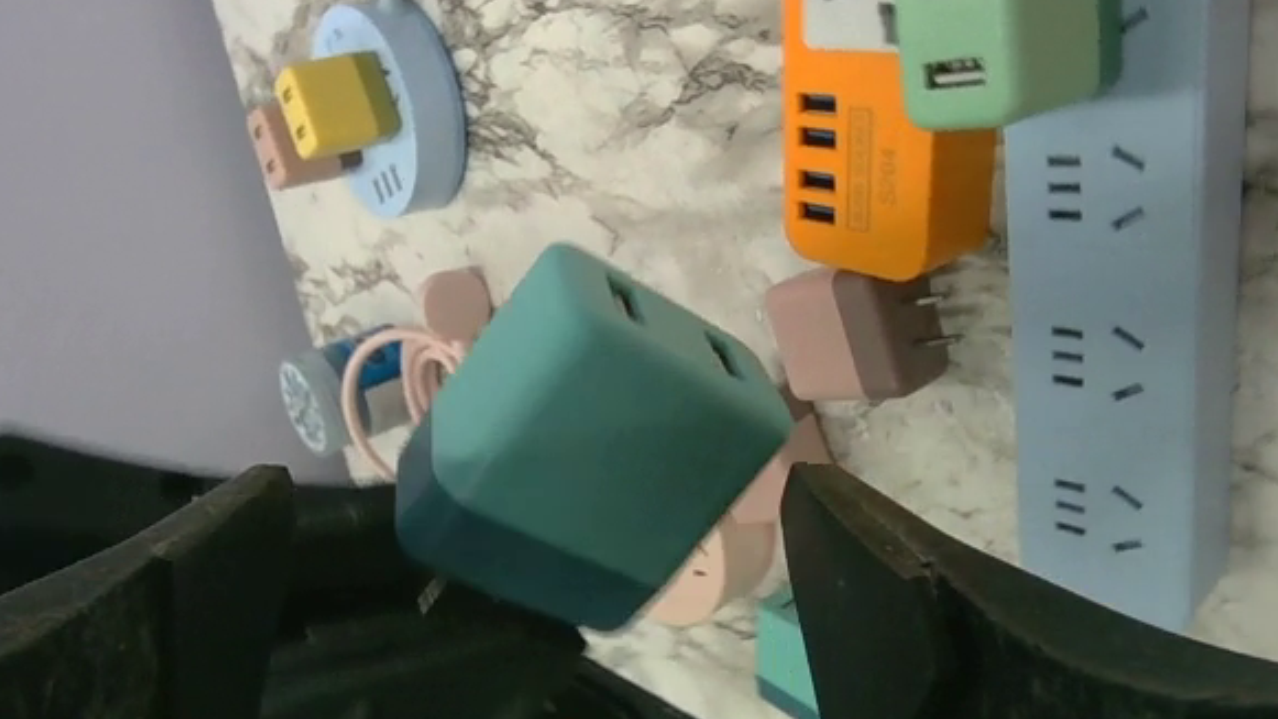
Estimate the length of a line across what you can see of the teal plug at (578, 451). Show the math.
Physical size ≈ 4.3 cm
Edges: (462, 367), (701, 540)
Apparent size = √((701 − 462)² + (540 − 367)²) = 295 px
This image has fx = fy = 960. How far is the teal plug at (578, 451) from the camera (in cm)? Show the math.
Distance from the camera = focal length × physical size / apparent size = 960 × 4.3 / 295 = 14.0 cm
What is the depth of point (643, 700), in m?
0.518
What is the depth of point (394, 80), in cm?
44.6
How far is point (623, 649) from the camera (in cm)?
51.7
